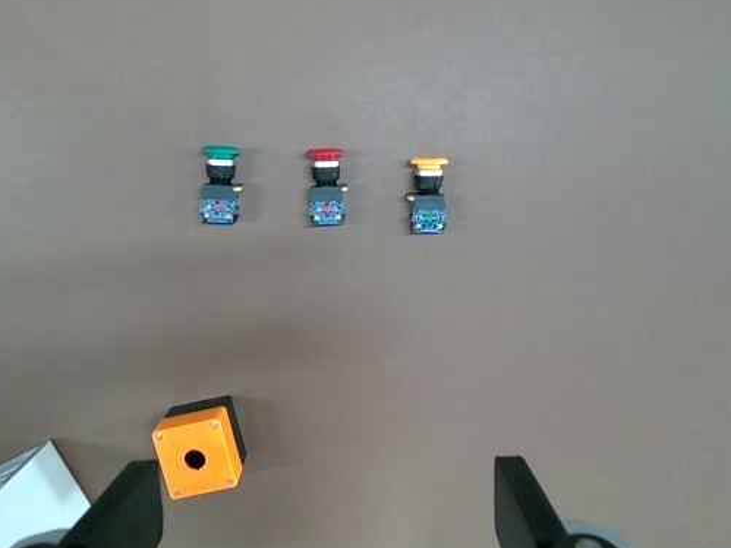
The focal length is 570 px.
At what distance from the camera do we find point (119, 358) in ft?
2.051

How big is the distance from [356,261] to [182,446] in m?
0.262

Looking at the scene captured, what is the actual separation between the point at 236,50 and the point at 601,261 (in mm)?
447

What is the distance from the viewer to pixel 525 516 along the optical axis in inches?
4.76

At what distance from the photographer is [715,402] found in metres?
0.657

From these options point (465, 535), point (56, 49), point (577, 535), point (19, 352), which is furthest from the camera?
point (465, 535)

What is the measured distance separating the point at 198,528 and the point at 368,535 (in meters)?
0.200

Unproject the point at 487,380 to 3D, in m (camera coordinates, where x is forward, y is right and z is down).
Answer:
(0.643, 0.137, 0.120)

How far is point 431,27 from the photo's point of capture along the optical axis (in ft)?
1.868

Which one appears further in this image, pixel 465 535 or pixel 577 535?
pixel 465 535

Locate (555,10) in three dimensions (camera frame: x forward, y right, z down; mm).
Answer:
(570, 195, -269)

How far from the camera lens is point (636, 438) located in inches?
26.08

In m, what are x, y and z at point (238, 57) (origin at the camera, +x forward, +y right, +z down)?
(0.569, -0.129, -0.220)

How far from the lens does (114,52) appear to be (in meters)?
0.564

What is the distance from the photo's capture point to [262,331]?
0.625 metres

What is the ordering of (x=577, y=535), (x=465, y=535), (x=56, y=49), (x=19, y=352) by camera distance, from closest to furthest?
1. (x=577, y=535)
2. (x=56, y=49)
3. (x=19, y=352)
4. (x=465, y=535)

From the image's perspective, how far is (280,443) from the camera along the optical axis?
2.133ft

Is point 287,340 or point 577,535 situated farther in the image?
point 287,340

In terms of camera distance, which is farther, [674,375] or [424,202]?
[674,375]

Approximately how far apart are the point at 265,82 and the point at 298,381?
0.323m

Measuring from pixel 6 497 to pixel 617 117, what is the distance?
0.717 metres

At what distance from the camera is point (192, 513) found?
0.664 m

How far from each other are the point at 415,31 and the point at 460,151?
130 mm
